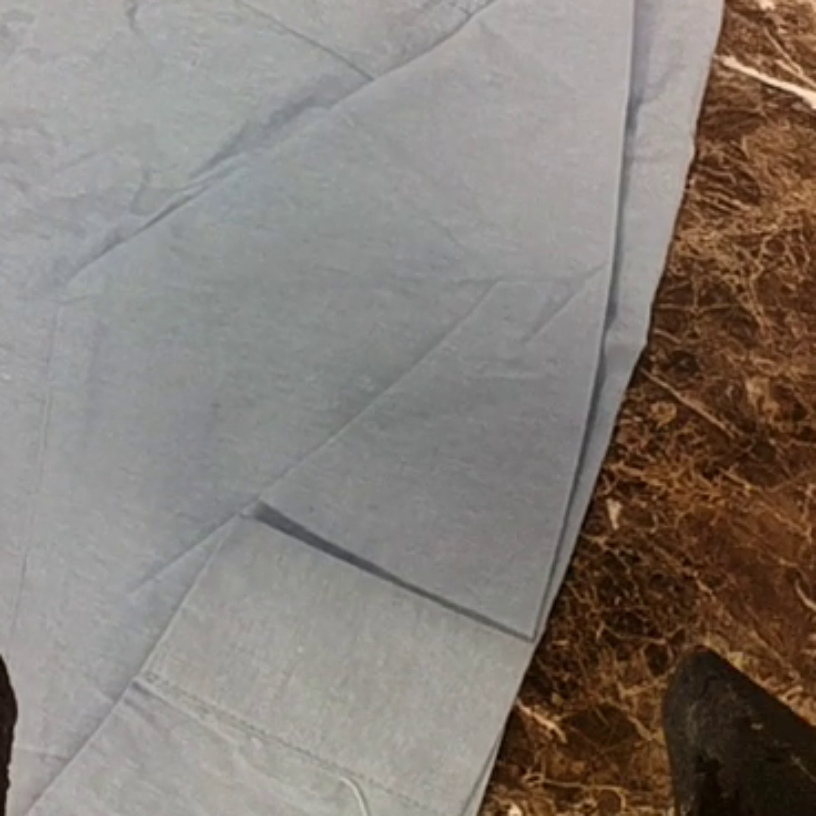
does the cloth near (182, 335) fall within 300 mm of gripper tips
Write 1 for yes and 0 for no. 1
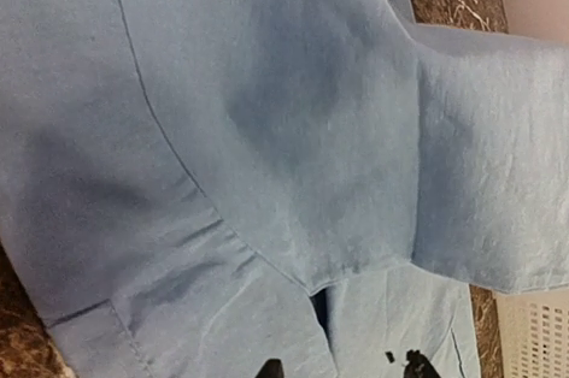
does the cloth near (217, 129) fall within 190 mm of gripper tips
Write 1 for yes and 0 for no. 1
